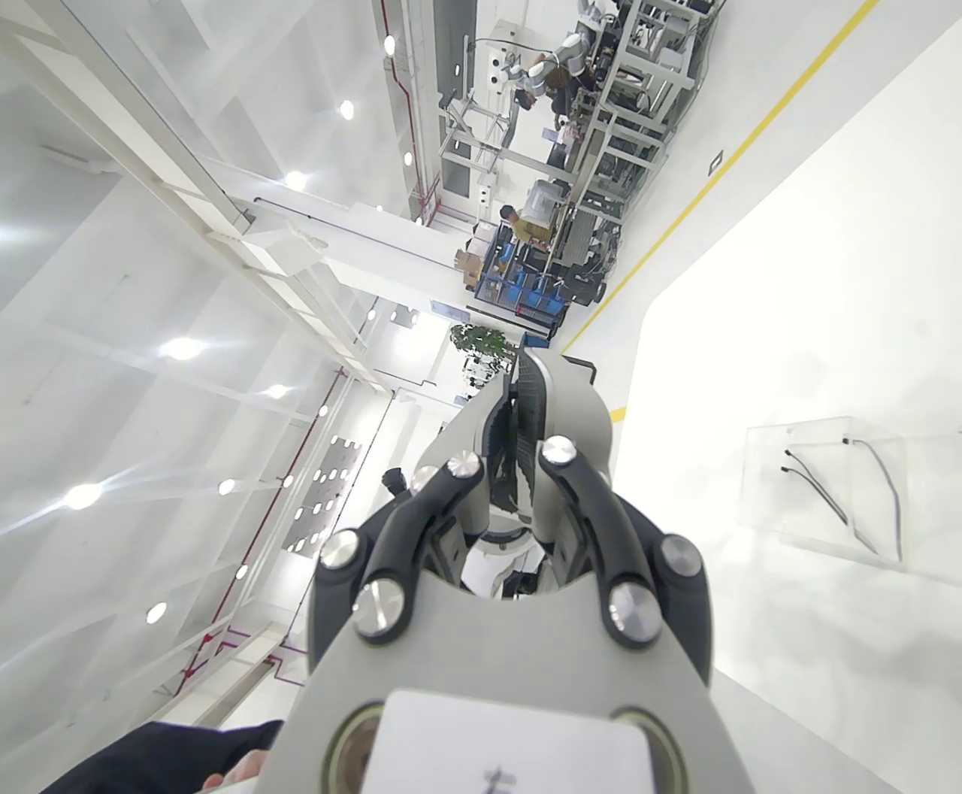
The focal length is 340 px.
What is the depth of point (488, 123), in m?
4.467
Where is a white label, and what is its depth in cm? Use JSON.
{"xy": [436, 743], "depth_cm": 4.7}
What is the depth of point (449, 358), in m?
7.776
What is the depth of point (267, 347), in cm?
575.1
